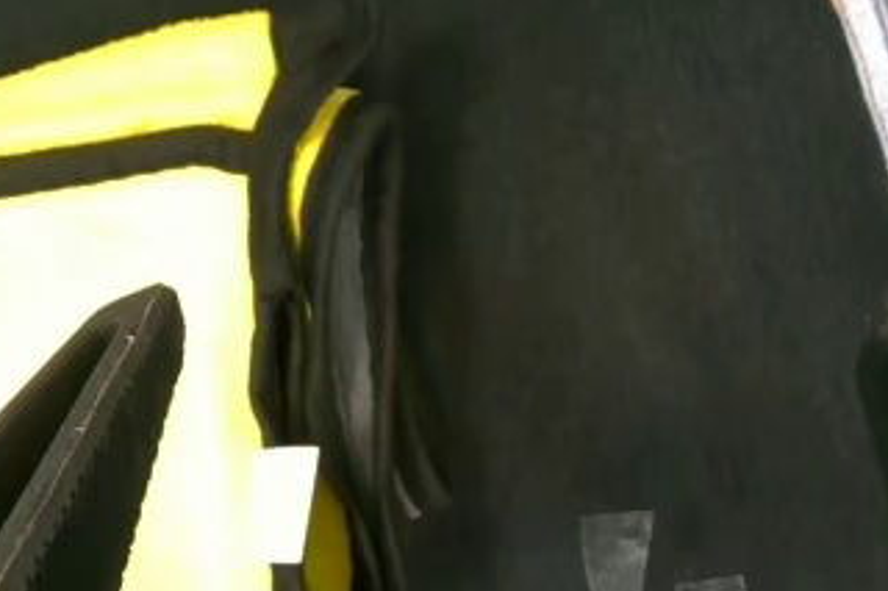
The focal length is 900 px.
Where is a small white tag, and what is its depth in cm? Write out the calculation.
Position in the image: (281, 475)
Edges: (278, 561), (286, 447)
Size in pixels = sqrt((286 - 278)**2 + (561 - 447)**2) = 114 px
Physical size ~ 2.3 cm
Distance = focal length * physical size / size in pixels = 900 * 2.3 / 114 = 18.2 cm
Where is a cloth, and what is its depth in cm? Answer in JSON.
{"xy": [48, 187], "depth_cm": 20.5}
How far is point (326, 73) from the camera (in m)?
0.188
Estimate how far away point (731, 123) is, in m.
0.237
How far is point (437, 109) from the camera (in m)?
0.238
